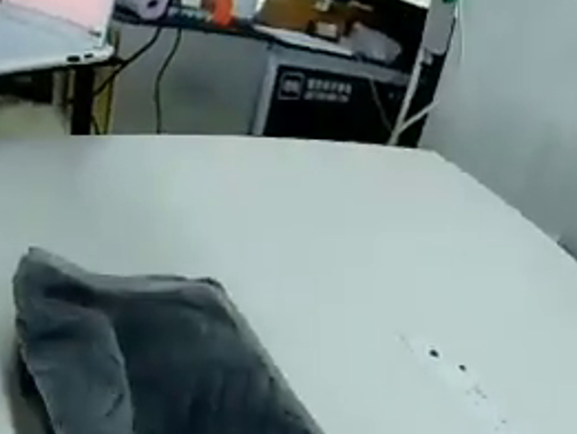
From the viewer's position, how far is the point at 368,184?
739mm

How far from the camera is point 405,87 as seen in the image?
2547mm

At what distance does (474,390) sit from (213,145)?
0.50m

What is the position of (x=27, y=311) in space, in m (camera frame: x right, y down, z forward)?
(-0.141, 0.052, 0.222)

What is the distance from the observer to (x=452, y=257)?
60.8cm

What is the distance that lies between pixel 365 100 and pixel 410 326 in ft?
7.09

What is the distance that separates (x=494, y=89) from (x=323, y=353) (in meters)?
2.38

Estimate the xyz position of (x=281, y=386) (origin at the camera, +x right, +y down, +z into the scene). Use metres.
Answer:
(0.000, 0.109, 0.291)

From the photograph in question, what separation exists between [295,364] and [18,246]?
0.853 ft

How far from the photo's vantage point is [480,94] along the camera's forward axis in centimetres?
237.2

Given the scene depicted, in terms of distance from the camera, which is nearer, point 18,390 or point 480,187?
point 18,390

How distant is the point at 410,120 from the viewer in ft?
8.13

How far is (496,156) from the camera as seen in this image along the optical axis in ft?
7.61

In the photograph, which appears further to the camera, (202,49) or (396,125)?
(396,125)

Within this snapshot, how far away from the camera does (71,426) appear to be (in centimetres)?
18.9

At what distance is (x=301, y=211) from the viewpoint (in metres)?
0.59

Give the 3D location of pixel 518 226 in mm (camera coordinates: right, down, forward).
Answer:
(457, 12, 832)

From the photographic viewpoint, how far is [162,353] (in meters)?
0.27

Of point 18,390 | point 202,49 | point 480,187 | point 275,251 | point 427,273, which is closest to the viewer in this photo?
point 18,390

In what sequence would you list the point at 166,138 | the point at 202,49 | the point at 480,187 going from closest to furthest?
the point at 166,138 → the point at 480,187 → the point at 202,49

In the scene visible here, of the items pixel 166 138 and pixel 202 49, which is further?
pixel 202 49

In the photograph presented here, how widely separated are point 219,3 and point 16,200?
191.6 centimetres

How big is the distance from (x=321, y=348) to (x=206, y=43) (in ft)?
5.55
